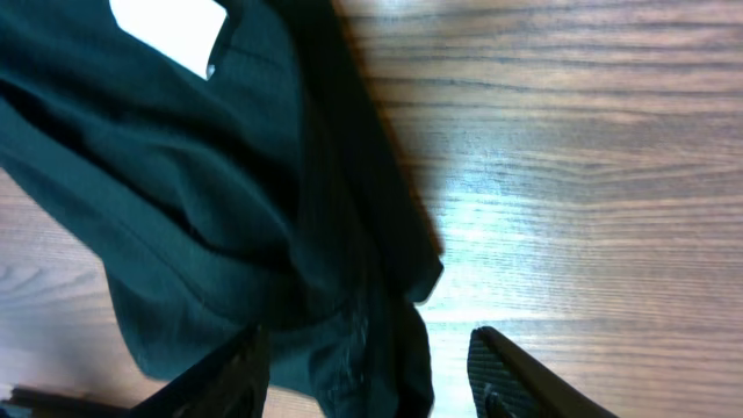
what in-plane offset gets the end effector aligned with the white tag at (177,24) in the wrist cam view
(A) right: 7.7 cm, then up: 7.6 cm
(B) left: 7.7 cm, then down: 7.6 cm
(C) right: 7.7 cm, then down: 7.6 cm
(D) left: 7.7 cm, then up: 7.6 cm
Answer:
D
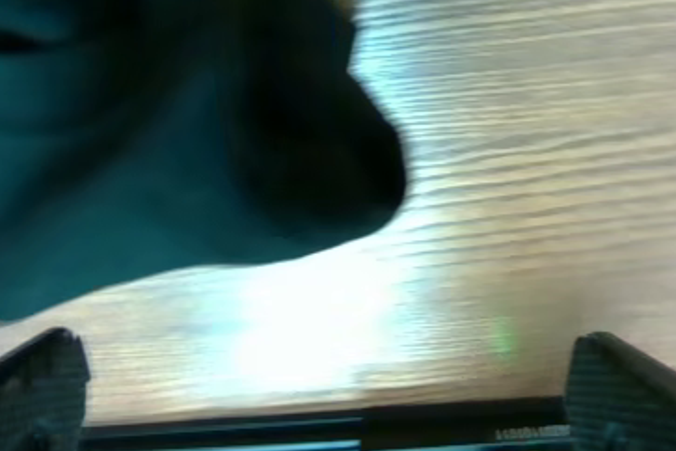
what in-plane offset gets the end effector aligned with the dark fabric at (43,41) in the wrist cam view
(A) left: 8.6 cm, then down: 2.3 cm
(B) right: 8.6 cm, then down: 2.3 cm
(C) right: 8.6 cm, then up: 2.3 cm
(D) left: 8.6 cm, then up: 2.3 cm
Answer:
D
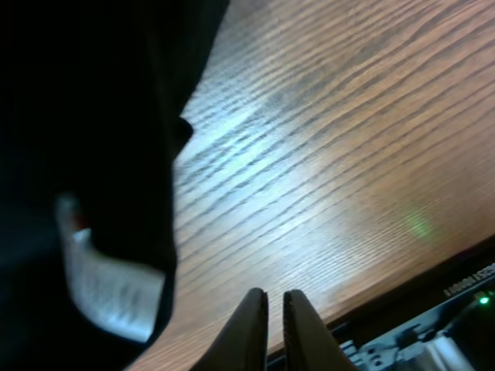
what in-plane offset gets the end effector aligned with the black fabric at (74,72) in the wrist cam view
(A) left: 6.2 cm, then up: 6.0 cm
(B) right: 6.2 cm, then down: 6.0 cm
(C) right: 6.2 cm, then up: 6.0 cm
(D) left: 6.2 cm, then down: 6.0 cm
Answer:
A
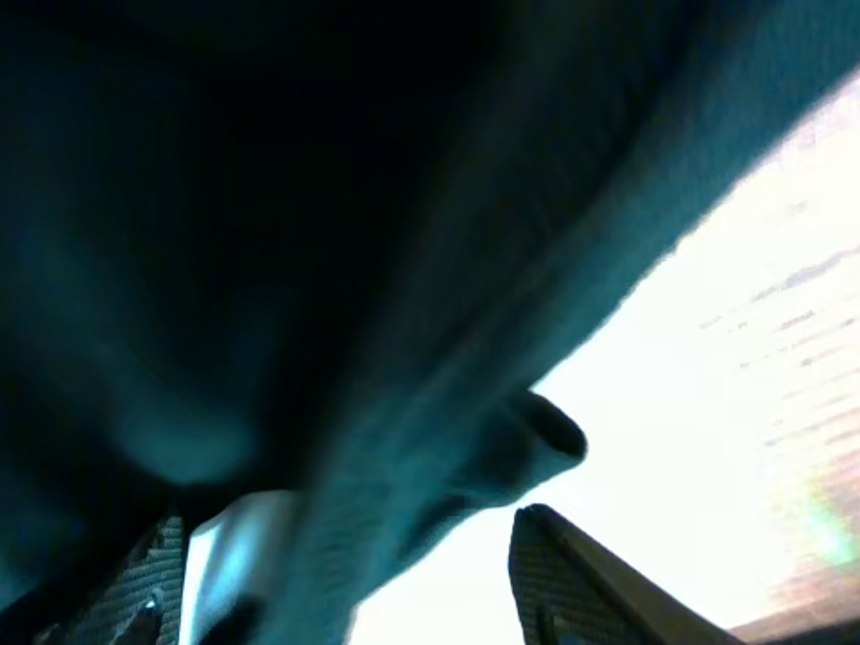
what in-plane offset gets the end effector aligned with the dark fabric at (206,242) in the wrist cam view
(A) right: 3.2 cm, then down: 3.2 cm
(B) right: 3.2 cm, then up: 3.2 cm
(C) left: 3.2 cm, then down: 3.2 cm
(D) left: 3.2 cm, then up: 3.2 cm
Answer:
D
